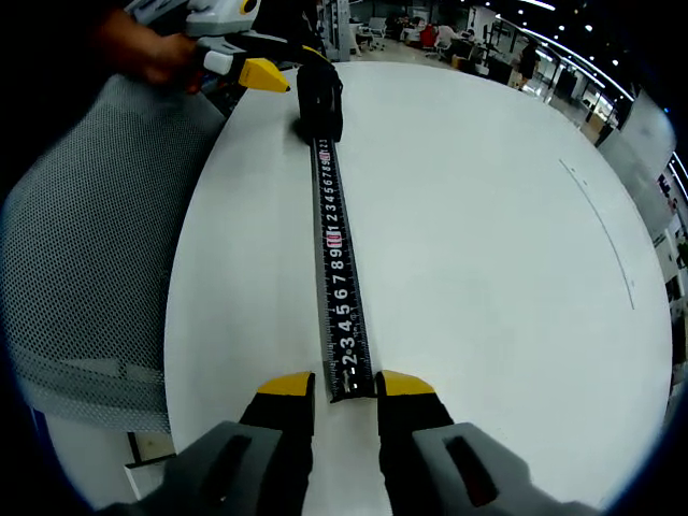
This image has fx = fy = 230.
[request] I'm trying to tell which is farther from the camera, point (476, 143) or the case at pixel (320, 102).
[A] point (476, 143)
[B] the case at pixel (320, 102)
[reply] [A] point (476, 143)
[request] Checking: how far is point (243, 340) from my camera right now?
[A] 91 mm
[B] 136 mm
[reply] [B] 136 mm
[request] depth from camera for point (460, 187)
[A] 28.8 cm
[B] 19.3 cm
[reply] [B] 19.3 cm
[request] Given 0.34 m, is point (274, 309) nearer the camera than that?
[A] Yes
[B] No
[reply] [A] Yes
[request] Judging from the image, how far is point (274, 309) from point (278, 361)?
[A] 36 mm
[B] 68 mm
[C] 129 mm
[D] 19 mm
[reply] [A] 36 mm
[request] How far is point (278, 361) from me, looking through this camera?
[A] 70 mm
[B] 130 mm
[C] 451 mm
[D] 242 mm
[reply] [B] 130 mm
